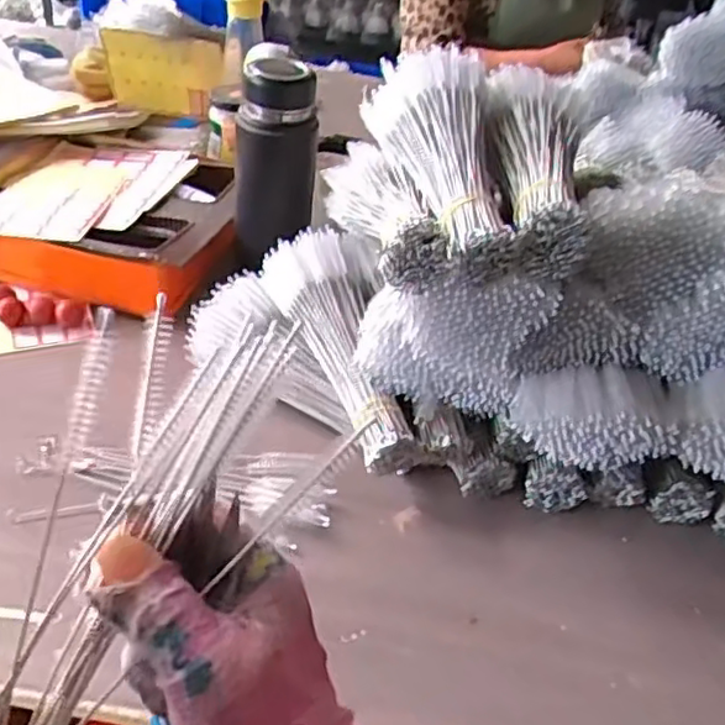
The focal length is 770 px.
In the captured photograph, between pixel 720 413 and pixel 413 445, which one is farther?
pixel 413 445

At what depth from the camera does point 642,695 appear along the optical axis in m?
0.521

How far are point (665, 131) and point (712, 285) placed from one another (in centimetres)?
50.7

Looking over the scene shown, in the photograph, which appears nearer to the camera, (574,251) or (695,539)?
(574,251)

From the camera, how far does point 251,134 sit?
73.1cm

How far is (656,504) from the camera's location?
0.634 meters

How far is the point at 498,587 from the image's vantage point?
56.8 cm

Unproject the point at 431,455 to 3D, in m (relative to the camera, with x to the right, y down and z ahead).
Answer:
(0.055, 0.074, 0.609)

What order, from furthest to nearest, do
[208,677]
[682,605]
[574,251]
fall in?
[682,605] > [574,251] > [208,677]

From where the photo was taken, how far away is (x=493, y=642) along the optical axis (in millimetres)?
531

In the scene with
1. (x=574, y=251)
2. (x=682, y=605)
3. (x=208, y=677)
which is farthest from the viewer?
(x=682, y=605)

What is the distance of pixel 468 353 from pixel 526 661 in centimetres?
21.6

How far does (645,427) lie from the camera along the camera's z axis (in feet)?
1.771

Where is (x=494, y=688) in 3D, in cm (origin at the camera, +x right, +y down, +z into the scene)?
(8.8, 21.7, 51.0)

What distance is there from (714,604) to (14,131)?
0.876 metres

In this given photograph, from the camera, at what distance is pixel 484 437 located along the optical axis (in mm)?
649

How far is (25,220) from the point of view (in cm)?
75.8

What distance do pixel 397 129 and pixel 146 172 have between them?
0.383 meters

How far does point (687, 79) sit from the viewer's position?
3.296 feet

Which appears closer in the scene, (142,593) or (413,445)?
(142,593)

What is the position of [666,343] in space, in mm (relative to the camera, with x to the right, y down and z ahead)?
(222, -14, 560)

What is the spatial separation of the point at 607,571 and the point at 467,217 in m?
0.303

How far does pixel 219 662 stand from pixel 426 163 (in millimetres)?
410
